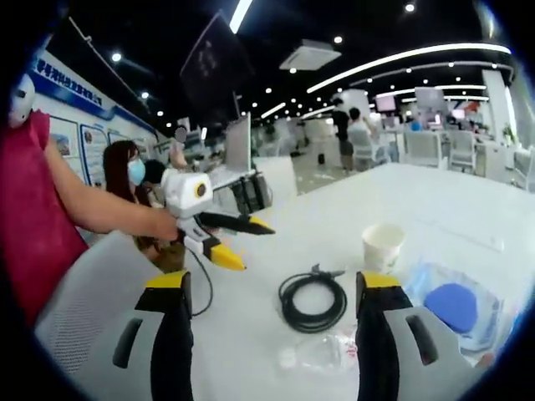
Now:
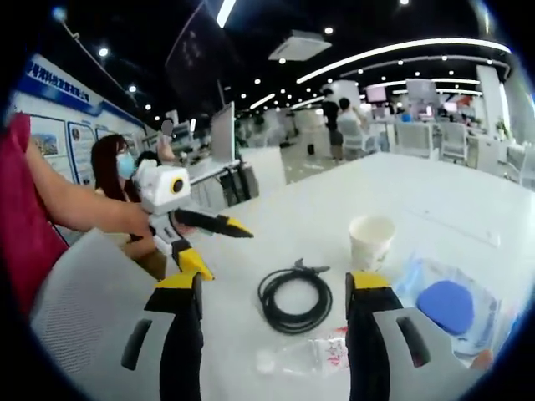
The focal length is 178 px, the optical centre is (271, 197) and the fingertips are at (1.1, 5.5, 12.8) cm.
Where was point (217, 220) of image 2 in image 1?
[240, 220]
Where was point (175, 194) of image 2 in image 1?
[200, 198]
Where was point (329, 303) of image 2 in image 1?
[344, 305]
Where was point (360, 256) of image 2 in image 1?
[373, 262]
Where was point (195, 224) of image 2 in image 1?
[220, 225]
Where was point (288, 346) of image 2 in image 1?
[307, 343]
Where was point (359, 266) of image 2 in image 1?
[371, 270]
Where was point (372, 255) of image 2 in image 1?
[383, 260]
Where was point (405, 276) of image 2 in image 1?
[414, 278]
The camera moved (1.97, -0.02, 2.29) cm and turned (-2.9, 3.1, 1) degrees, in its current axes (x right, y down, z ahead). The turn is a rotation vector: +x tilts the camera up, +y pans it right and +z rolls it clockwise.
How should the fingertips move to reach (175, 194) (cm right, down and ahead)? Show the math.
Same point in image 1: (200, 198)
Lens distortion: too large to triangulate
Depth: about 23.4 cm
Right of the camera: about -14.0 cm
Down from the camera: about -0.4 cm
From the fingertips = (right, down, depth) - fingertips = (-14.0, -0.4, 23.4) - (1.1, 5.5, 12.8) = (-15.1, -5.9, 10.6) cm
Would the fingertips close on that exact spot? no
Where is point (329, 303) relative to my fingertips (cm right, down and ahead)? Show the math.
Same point in image 1: (344, 305)
Lens distortion: too large to triangulate
Depth: about 20.6 cm
Right of the camera: about 8.0 cm
Down from the camera: about 14.8 cm
From the fingertips = (right, down, depth) - fingertips = (8.0, 14.8, 20.6) - (1.1, 5.5, 12.8) = (6.9, 9.3, 7.8) cm
Would the fingertips close on that exact spot? no
